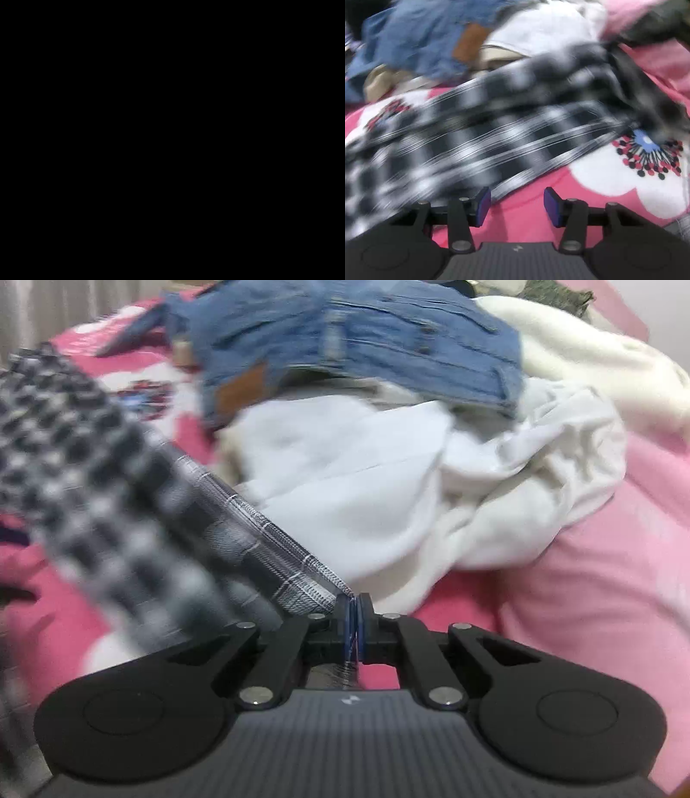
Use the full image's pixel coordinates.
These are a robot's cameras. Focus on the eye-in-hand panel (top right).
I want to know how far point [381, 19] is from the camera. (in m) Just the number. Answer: 0.232
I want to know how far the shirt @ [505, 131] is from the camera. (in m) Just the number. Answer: 0.226
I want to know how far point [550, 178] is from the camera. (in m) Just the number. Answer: 0.187
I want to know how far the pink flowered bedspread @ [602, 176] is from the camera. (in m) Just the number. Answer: 0.185
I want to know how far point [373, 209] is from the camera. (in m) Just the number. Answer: 0.163
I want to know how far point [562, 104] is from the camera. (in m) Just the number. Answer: 0.250
